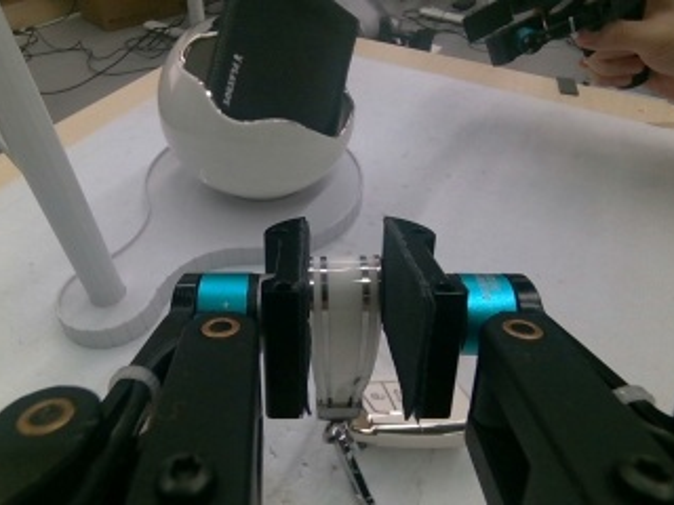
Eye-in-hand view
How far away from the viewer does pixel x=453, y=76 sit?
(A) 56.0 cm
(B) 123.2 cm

A

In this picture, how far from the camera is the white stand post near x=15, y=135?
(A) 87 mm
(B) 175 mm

B

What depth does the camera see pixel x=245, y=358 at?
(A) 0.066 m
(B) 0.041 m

A

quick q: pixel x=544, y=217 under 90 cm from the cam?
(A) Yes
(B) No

A

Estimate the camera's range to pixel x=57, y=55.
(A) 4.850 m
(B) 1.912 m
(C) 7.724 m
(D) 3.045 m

B

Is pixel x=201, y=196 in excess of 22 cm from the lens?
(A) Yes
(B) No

A

